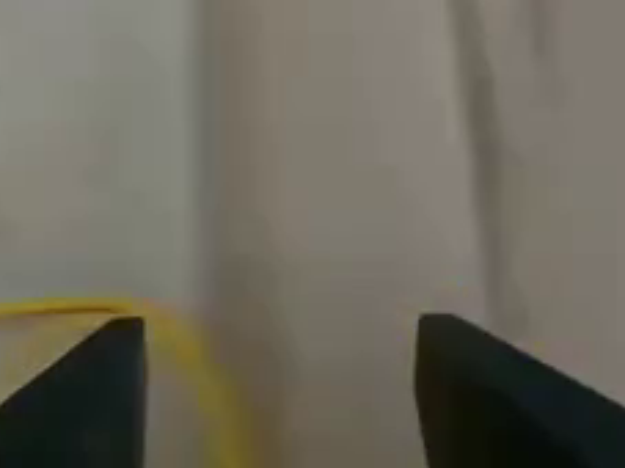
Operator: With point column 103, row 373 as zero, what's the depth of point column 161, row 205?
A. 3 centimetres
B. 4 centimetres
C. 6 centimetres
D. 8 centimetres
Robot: C.
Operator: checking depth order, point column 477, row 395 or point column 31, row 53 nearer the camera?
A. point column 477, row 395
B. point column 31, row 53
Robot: A.
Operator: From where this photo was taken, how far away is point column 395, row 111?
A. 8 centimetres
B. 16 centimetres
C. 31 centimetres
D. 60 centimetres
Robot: B.
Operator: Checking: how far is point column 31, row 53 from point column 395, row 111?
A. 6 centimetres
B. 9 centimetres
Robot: A.
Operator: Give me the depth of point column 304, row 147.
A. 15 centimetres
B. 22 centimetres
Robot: A.
